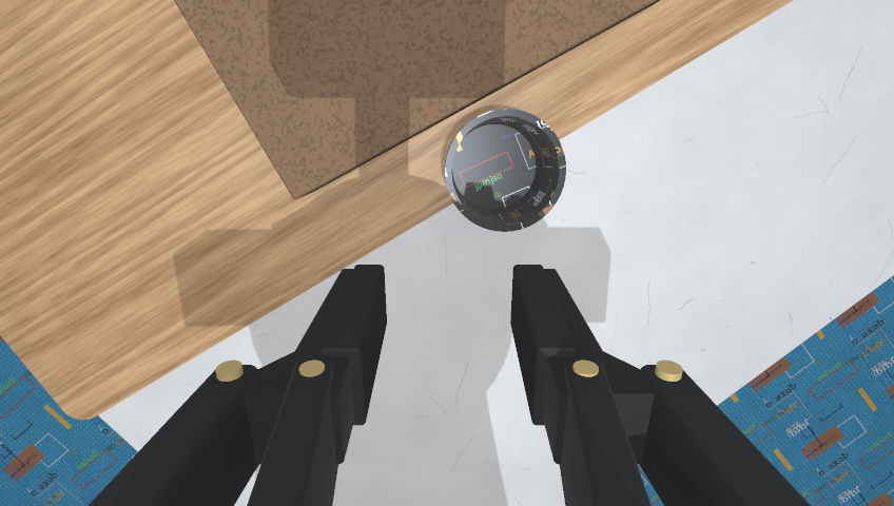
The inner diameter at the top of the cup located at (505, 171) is 6.0 centimetres.
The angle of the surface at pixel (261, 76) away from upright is 90 degrees.
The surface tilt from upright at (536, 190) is 4 degrees.
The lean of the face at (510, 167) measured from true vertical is 90 degrees.
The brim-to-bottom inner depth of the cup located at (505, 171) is 5.3 centimetres.
